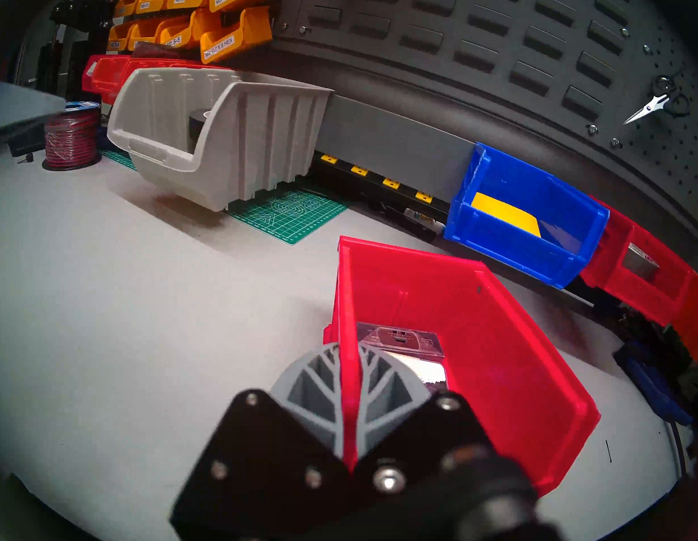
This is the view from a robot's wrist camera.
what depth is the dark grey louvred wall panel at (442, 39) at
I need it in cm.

30.5 cm

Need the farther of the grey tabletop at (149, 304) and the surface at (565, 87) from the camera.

the surface at (565, 87)

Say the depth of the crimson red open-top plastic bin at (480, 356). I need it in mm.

176 mm

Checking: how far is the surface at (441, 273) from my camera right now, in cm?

19.7 cm

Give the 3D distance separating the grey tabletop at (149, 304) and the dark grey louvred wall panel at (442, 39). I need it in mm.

434 mm

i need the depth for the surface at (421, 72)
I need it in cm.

33.6 cm

